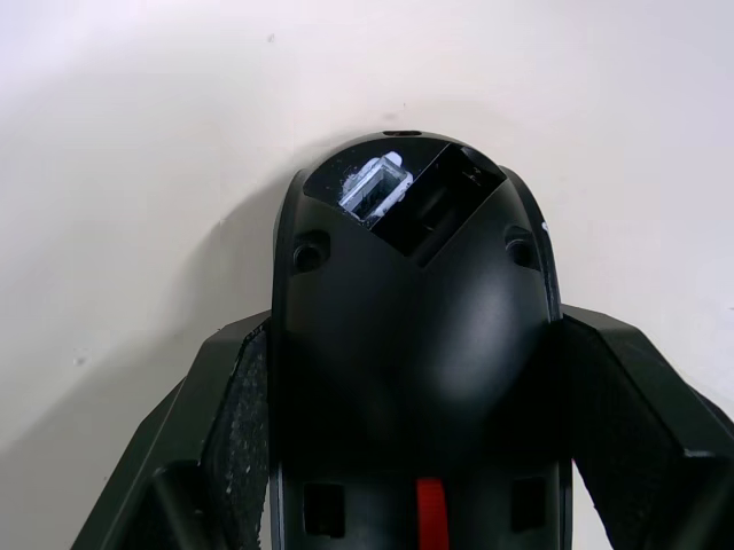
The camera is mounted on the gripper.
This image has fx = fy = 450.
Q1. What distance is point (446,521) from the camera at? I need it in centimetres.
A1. 7.2 centimetres.

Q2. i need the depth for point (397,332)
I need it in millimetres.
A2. 79 millimetres.

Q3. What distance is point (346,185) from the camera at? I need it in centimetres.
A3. 9.3 centimetres.

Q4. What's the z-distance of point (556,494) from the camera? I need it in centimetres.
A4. 7.8 centimetres.

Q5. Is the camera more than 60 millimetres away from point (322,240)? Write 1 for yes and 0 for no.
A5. 1

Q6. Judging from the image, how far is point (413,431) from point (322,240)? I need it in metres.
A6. 0.038 metres.

